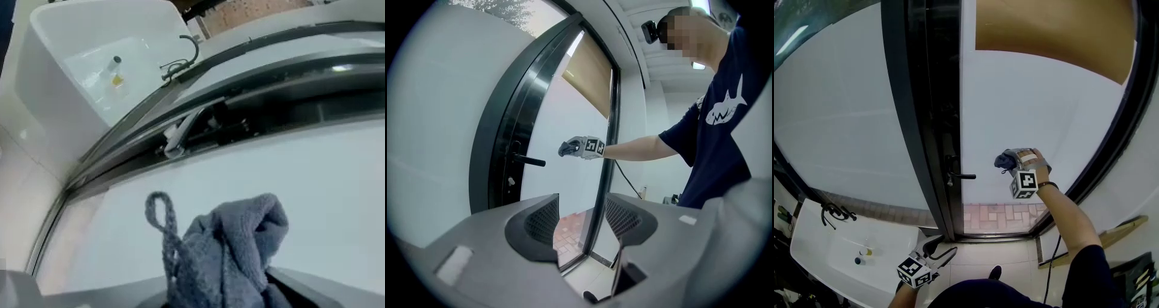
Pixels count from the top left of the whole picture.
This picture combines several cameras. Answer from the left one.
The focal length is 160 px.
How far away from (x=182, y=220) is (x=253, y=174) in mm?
104

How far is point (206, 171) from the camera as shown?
231 millimetres

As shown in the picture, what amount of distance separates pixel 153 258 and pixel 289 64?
0.359 m

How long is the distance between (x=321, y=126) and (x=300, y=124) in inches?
1.10

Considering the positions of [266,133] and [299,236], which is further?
[266,133]

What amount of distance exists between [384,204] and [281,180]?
0.330 feet

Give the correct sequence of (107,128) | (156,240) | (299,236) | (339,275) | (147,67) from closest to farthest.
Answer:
(339,275) → (299,236) → (156,240) → (107,128) → (147,67)

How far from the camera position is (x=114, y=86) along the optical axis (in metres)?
1.222

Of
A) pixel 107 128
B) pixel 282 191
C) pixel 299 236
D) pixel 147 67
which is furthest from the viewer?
pixel 147 67

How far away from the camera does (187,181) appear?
0.784 ft

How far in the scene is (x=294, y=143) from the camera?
0.548 feet

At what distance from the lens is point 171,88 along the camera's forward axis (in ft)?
5.622

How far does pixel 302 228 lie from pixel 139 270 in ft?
0.633

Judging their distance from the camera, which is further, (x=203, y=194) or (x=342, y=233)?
(x=203, y=194)

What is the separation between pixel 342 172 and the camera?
102 mm

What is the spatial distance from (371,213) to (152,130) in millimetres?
407

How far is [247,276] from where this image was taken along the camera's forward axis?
62mm

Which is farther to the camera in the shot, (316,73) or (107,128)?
(107,128)

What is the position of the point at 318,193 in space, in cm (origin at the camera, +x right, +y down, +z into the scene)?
(10.9, 3.1, 10.4)

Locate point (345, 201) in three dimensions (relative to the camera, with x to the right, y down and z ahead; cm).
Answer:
(12.2, 3.3, 8.2)

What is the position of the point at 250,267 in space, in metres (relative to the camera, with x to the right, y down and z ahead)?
(0.028, 0.060, 0.065)

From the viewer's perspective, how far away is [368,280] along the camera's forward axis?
0.034 metres

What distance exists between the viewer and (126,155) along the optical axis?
0.460m
